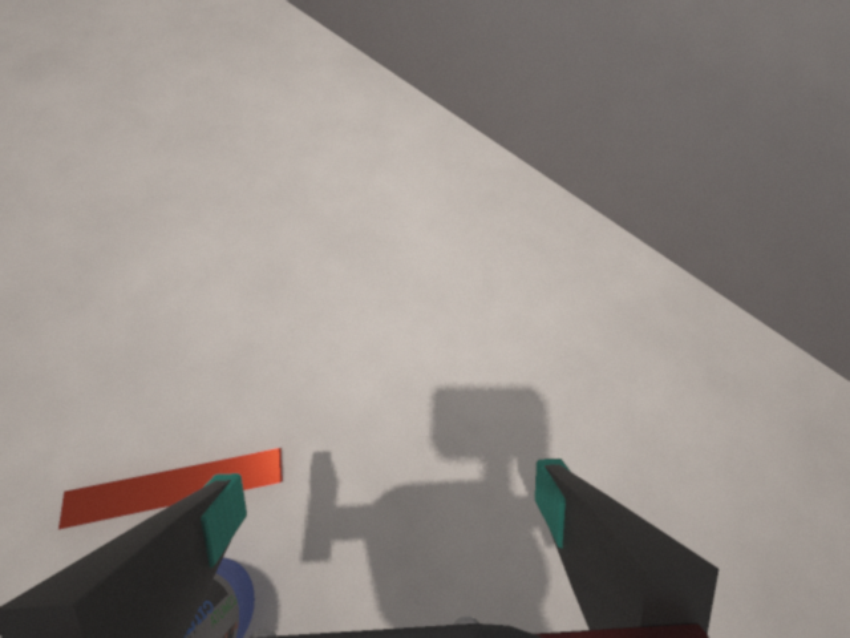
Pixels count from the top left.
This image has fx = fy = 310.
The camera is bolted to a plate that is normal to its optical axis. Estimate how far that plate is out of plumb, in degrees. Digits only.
71
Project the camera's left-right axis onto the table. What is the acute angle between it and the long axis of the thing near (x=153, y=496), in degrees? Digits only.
11
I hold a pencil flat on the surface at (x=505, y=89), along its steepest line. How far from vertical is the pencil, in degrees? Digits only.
0
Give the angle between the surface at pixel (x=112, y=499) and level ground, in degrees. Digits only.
0
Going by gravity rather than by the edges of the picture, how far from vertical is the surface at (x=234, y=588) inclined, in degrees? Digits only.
1
